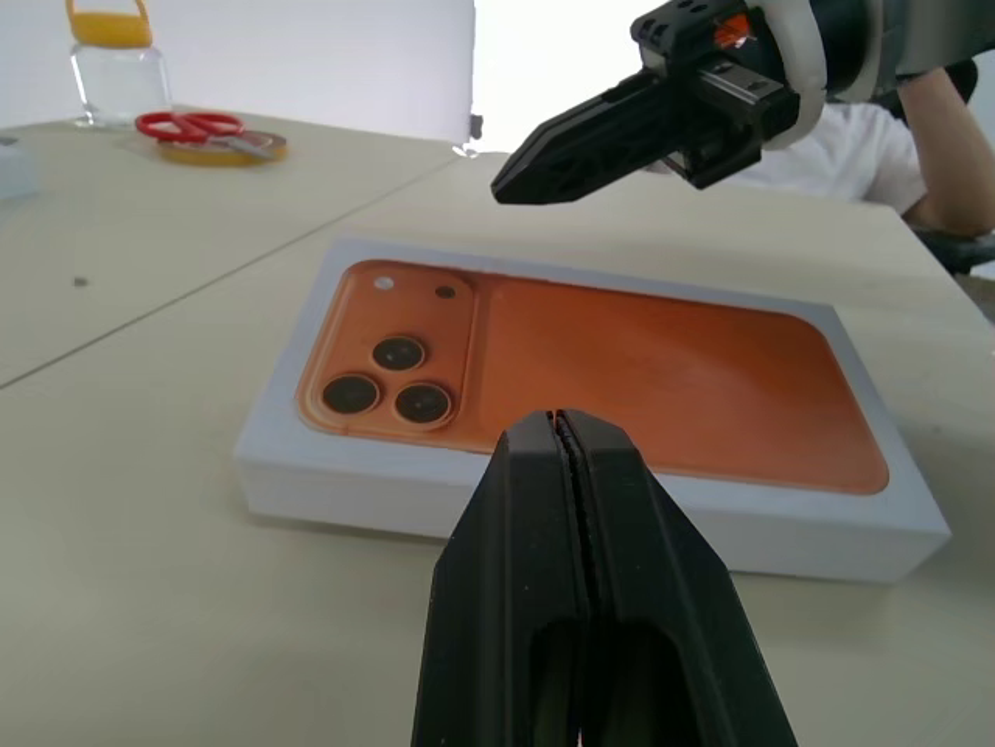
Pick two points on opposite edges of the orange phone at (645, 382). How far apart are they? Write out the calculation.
Real size ≈ 16.3 cm
Endpoints: (316, 341), (859, 409)
Apparent size = √((859 - 316)² + (409 - 341)²) = 547 px
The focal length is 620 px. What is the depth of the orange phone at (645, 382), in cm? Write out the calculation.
Distance = focal length × real size / apparent size = 620 × 16.3 / 547 = 18.5 cm
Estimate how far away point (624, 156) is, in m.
0.21
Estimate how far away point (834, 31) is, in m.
0.18
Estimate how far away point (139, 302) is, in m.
0.28
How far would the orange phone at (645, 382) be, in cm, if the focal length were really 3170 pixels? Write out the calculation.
Distance = focal length × real size / apparent size = 3170 × 16.3 / 547 = 94.5 cm
